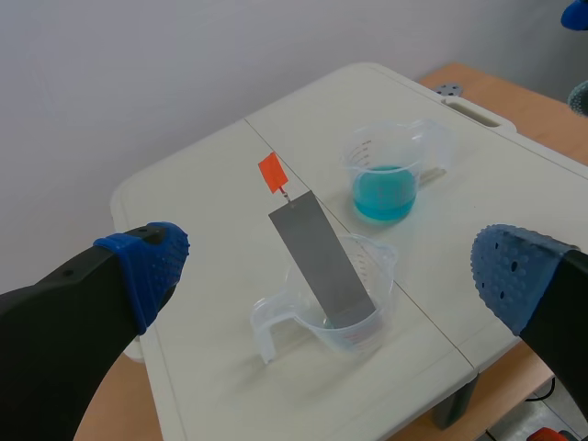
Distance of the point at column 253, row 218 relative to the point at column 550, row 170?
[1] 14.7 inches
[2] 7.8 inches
1

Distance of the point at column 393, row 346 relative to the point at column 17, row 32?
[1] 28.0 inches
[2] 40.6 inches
1

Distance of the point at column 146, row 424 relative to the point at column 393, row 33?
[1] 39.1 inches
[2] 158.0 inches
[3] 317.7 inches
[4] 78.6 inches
1

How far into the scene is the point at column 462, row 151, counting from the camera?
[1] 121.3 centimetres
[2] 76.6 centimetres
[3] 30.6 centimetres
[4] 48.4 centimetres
4

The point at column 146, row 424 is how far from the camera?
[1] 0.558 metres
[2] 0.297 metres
1

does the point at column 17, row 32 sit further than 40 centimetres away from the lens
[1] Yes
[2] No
1

